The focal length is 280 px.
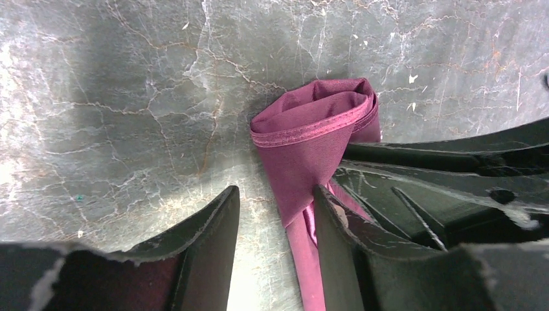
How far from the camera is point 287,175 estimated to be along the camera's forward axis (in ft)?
0.496

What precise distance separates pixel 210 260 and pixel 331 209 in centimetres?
4.7

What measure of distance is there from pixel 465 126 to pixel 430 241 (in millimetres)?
203

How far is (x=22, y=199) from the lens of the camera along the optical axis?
0.112m

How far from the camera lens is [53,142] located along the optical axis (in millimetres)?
111

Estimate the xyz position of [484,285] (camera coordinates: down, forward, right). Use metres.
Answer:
(0.014, 0.030, 0.023)

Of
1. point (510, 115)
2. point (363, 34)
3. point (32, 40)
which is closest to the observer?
point (32, 40)

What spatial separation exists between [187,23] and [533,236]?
0.181 m

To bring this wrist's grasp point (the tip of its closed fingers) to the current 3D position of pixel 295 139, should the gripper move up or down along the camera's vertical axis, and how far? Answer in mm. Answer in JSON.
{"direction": "up", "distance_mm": 27}

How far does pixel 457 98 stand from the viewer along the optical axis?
0.271 metres

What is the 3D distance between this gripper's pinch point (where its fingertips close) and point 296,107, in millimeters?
46

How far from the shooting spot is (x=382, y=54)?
0.194 meters

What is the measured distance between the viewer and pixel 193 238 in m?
0.080

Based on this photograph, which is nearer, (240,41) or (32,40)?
(32,40)

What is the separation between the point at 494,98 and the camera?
315mm

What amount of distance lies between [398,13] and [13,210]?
0.235 m

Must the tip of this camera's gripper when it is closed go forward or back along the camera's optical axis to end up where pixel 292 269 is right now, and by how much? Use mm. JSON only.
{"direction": "forward", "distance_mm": 75}

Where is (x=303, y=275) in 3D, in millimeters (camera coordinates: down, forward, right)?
(94, 221, 19)

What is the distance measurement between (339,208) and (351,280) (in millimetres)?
39

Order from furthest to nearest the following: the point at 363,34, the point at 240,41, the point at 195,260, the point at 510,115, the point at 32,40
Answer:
1. the point at 510,115
2. the point at 363,34
3. the point at 240,41
4. the point at 32,40
5. the point at 195,260

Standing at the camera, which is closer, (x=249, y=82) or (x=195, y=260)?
(x=195, y=260)

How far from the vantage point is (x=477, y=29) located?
0.811 feet

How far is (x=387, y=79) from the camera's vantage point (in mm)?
205

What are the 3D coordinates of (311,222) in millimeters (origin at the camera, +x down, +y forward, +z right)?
(43, 184, 22)

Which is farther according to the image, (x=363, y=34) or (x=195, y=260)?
(x=363, y=34)

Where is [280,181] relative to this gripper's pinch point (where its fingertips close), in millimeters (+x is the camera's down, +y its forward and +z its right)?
(-5, 5, 3)

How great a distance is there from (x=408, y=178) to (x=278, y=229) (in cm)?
9.7
